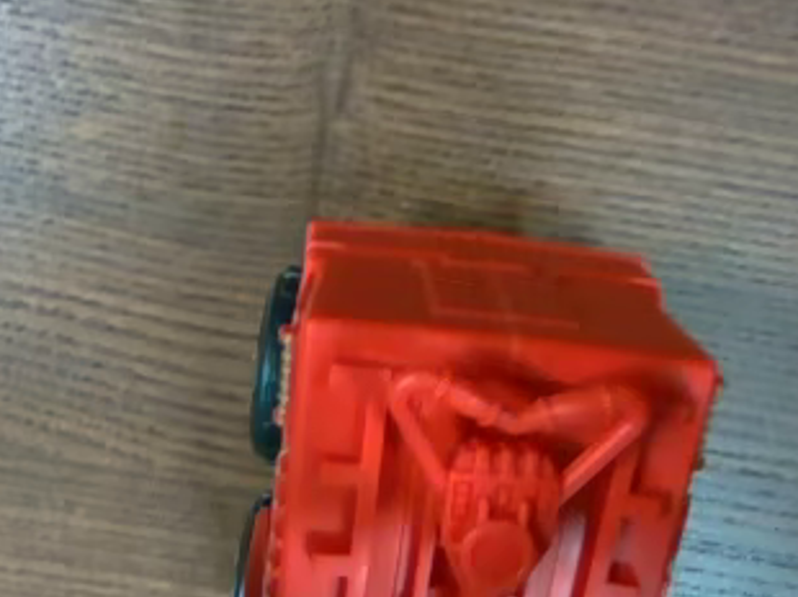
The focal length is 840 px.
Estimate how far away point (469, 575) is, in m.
0.08
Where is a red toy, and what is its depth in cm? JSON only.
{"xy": [487, 405], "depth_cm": 8.5}
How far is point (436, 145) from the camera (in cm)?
14.6
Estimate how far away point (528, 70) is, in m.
0.14
